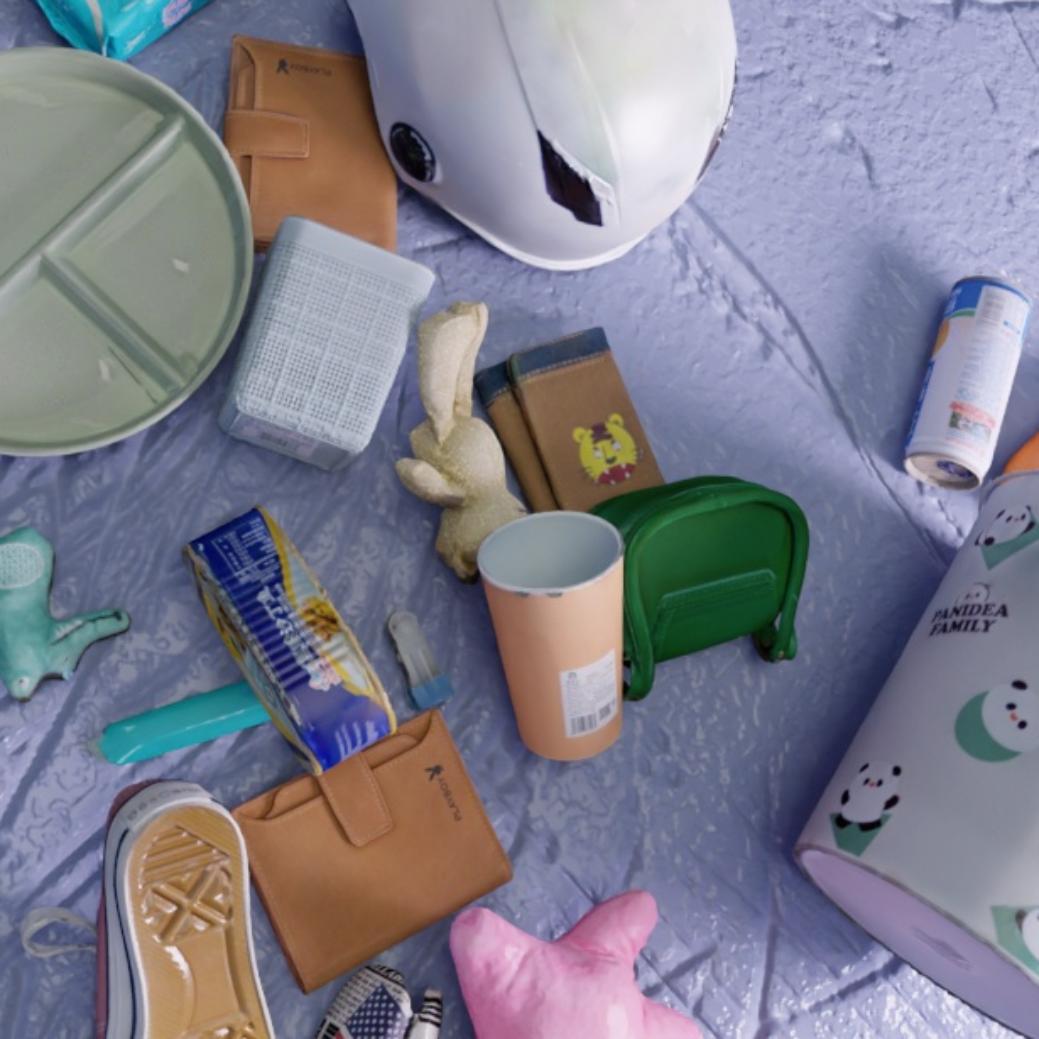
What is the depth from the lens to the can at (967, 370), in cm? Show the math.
Edge pixels: (995, 279), (938, 488)
Actual span parallel to the image plane ≈ 14.1 cm
Span in the image = √((995 − 938)² + (488 − 279)²) = 217 px
Focal length ≈ 1550 px
Depth = focal length × actual span / span in the image = 1550 × 14.1 / 217 = 100.7 cm
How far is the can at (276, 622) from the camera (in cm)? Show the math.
Edge pixels: (219, 525), (356, 754)
Actual span parallel to the image plane ≈ 14.1 cm
Span in the image = √((356 − 219)² + (754 − 525)²) = 267 px
Depth = focal length × actual span / span in the image = 1550 × 14.1 / 267 = 81.9 cm
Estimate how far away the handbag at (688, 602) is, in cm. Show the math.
Edge pixels: (609, 498), (643, 698)
Actual span parallel to the image plane ≈ 11.8 cm
Span in the image = √((643 − 609)² + (698 − 498)²) = 203 px
Depth = focal length × actual span / span in the image = 1550 × 11.8 / 203 = 90.1 cm
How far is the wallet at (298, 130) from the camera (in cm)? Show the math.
Edge pixels: (261, 39), (261, 250)
Actual span parallel to the image plane ≈ 12.6 cm
Span in the image = 250 − 39 = 211 px
Depth = focal length × actual span / span in the image = 1550 × 12.6 / 211 = 92.6 cm
